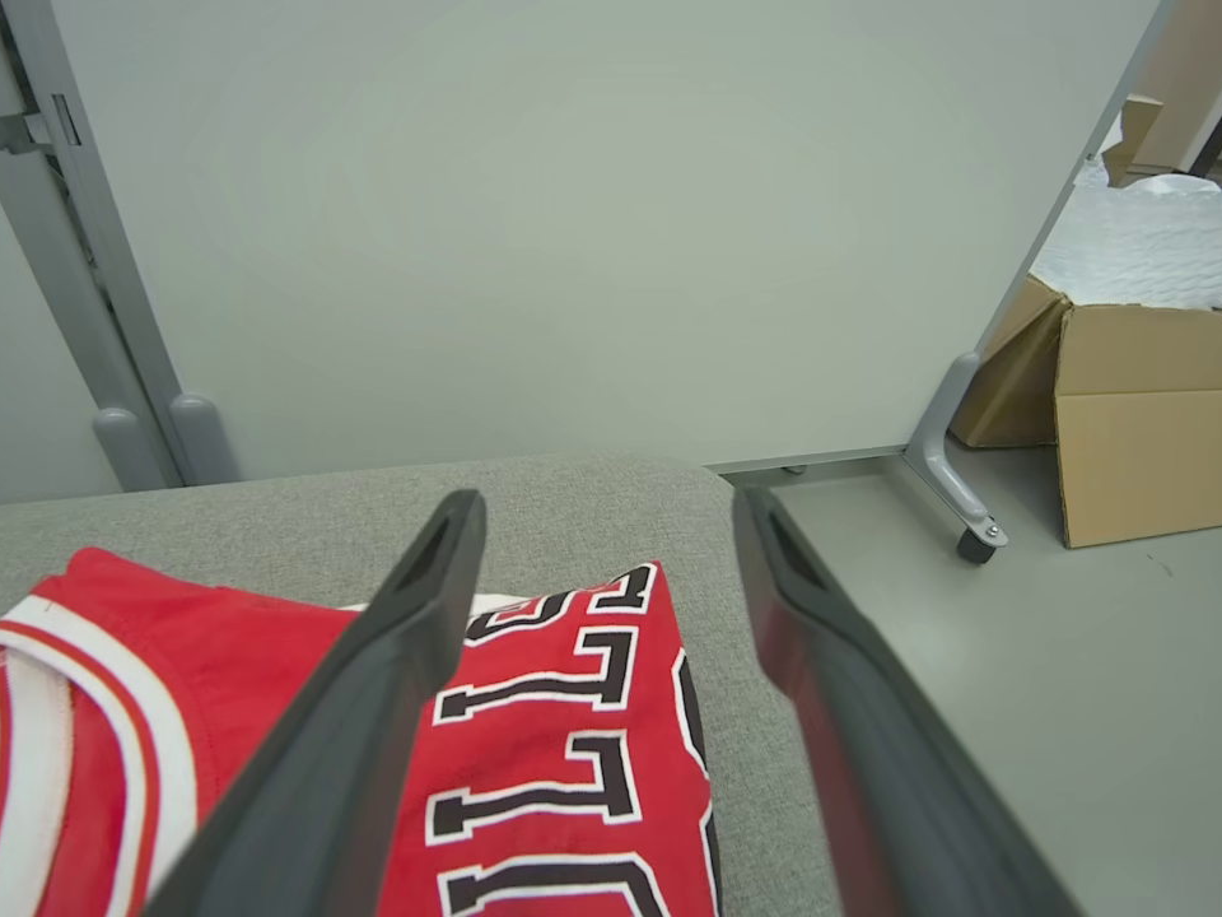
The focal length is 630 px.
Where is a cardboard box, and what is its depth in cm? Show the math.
Position in the image: (1110, 380)
Endpoints: (1088, 544), (1122, 304)
Size in pixels = √((1122 - 1088)² + (544 - 304)²) = 242 px
True size ≈ 36.3 cm
Distance from the camera = focal length × true size / size in pixels = 630 × 36.3 / 242 = 94.5 cm
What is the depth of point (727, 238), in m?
0.589
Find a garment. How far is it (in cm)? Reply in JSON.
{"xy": [143, 666], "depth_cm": 18.1}
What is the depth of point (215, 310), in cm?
51.5
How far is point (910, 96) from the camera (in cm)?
52.8
